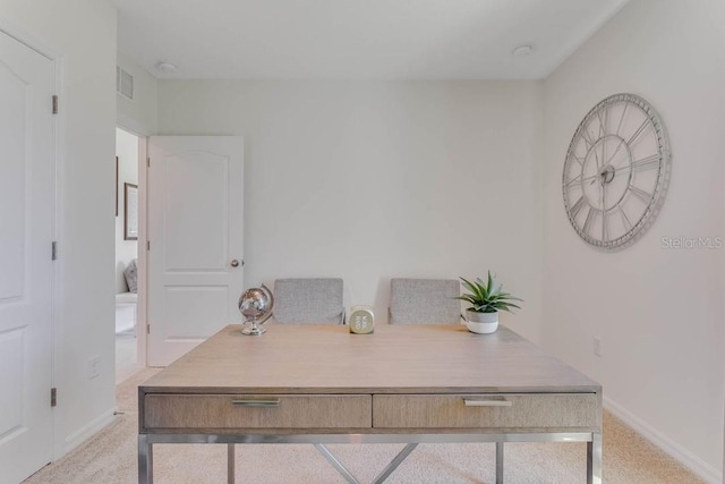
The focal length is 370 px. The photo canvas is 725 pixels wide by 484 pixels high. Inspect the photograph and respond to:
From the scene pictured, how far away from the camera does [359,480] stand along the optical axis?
1.80m

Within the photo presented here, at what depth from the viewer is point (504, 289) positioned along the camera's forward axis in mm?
3359

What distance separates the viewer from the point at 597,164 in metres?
2.57

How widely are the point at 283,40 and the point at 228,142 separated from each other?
101cm

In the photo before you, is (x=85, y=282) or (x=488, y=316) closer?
(x=488, y=316)

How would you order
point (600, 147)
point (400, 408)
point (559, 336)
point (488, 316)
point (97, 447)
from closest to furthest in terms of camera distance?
point (400, 408) → point (488, 316) → point (97, 447) → point (600, 147) → point (559, 336)

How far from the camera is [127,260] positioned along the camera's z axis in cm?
509

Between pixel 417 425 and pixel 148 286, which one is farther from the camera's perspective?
pixel 148 286

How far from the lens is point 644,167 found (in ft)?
7.10

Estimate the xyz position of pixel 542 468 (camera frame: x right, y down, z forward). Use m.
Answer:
(0.93, 1.18, 1.90)

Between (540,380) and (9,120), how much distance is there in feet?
8.14

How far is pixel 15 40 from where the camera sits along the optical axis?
5.69 ft

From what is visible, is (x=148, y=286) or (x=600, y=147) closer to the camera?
(x=600, y=147)

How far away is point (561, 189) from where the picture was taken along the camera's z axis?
305 centimetres

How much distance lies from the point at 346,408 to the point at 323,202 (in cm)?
244

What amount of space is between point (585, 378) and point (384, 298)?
89.9 inches

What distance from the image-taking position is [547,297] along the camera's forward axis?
3.27 metres

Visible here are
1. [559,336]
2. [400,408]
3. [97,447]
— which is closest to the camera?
[400,408]

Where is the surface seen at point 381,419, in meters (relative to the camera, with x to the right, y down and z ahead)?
(0.06, 0.53, 1.08)

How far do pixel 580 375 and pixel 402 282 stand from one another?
2.09 metres

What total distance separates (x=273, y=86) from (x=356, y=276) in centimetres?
188

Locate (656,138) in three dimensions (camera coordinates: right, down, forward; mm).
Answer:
(1655, -581, 2061)

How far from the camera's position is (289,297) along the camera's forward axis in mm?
3199
